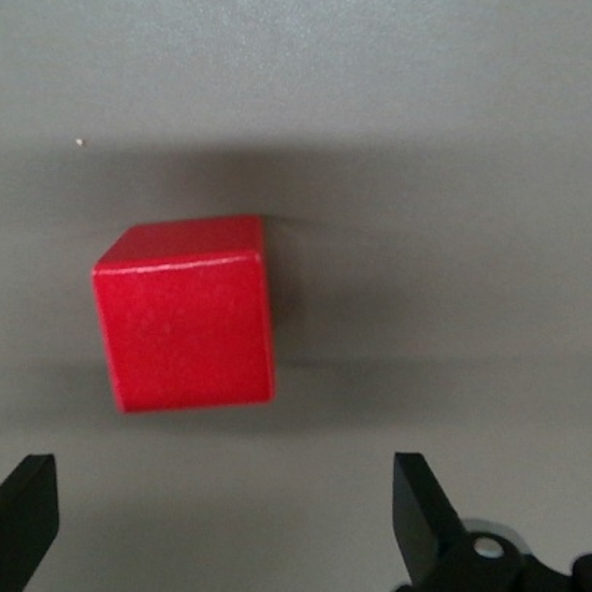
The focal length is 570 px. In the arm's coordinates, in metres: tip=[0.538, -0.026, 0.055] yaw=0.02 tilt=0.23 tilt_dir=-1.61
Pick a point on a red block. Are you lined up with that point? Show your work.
Red block: pixel (179, 285)
Where the gripper would land: (236, 361)
Gap right in the picture ≈ -0.012 m
Gap up in the picture ≈ 0.050 m
Picture right, in the arm's axes = (cos(yaw), sin(yaw)) = (cos(0.02), sin(0.02)) = (1.000, 0.020)
Picture up, in the arm's axes = (-sin(yaw), cos(yaw)) = (-0.020, 1.000)
Move = gap right · picture right + gap up · picture up = -0.012 · (1.000, 0.020) + 0.050 · (-0.020, 1.000) = (-0.013, 0.050) m
Target = tip + move = (0.538, -0.026) + (-0.013, 0.050) = (0.525, 0.024) m
Distance to move = √((-0.013)² + 0.050²) = 0.052 m
Lined up (within 0.02 m)? 0.052 ≥ 0.02, so no
